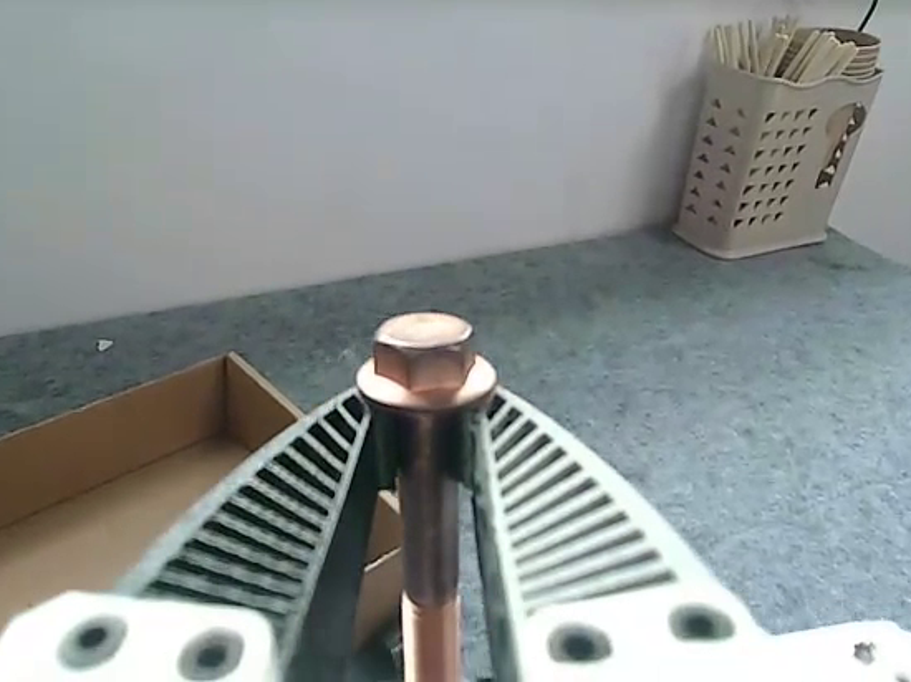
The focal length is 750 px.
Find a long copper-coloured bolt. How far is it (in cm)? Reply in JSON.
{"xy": [424, 379], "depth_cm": 11.7}
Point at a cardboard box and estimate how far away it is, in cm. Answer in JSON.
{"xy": [42, 512], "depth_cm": 34.6}
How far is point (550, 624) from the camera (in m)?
0.07
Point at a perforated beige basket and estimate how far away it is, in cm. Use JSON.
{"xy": [774, 144], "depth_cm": 63.8}
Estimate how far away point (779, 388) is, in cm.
49.5
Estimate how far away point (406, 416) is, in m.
0.12
